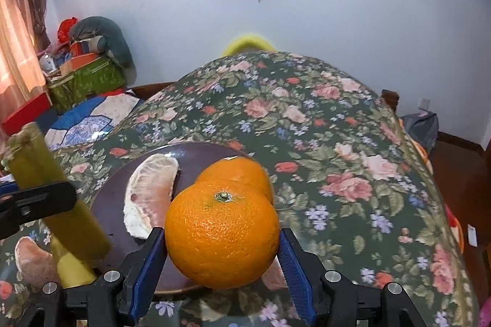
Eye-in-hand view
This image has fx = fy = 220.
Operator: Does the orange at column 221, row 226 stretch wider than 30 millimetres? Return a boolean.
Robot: True
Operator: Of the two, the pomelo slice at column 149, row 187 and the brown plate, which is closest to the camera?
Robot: pomelo slice
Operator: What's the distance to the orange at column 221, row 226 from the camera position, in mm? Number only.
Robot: 93
